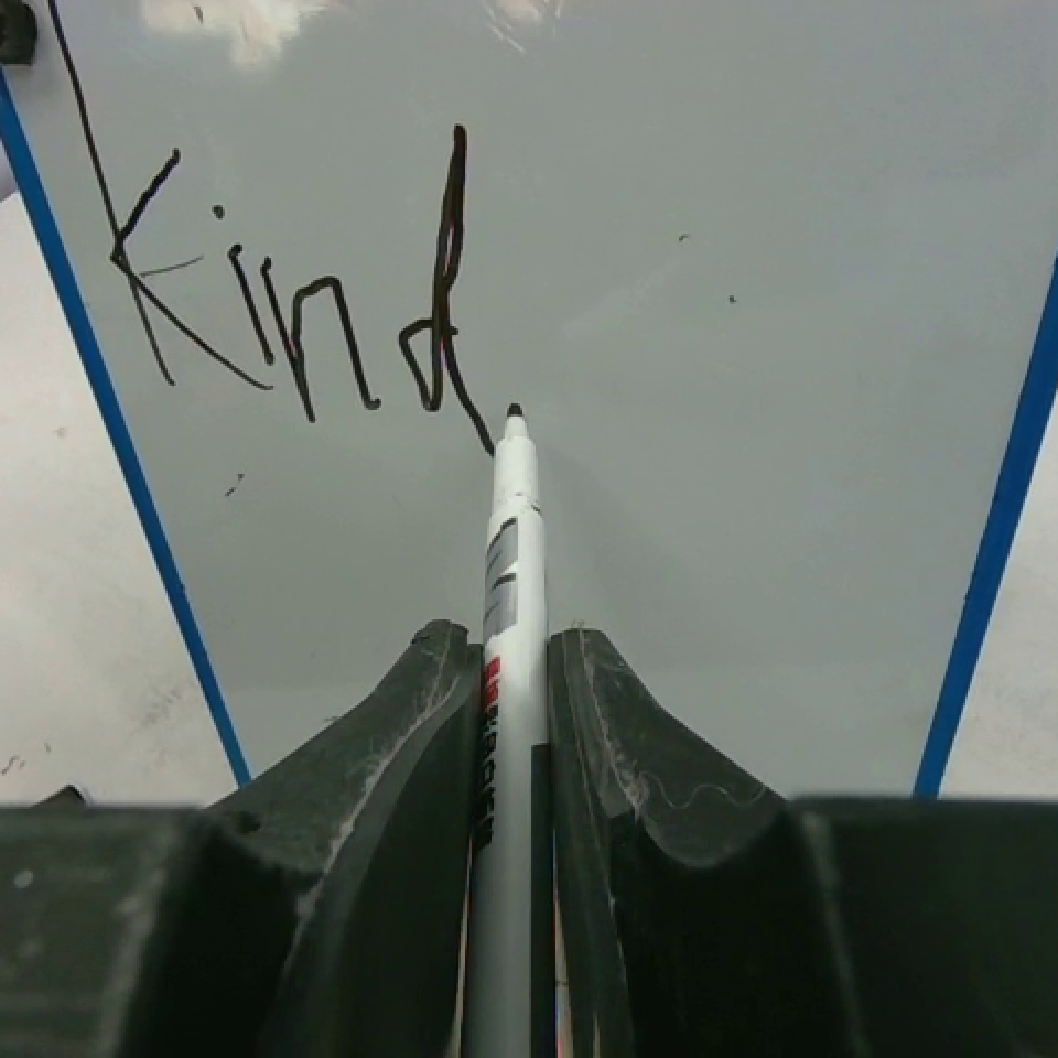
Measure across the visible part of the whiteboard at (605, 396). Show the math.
True size ≈ 21.1 cm
Edge pixels: (98, 396), (1050, 396)
Apparent size = 1050 - 98 = 952 px
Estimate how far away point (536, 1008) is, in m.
0.09
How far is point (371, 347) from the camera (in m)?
0.21
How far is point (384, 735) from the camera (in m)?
0.09
